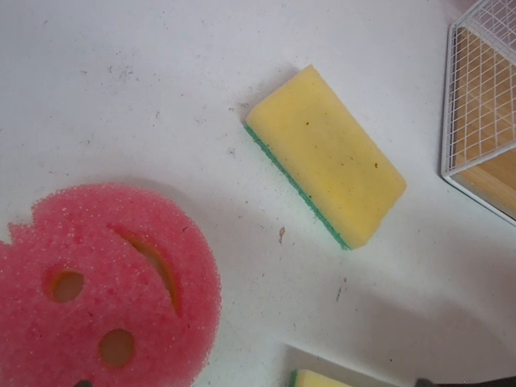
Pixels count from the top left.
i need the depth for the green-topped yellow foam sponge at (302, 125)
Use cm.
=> 22.6 cm
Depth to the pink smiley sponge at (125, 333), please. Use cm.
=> 14.2 cm
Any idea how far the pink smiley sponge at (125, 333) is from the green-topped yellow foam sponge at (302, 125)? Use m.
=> 0.164 m
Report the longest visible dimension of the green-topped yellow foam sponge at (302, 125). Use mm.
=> 113 mm
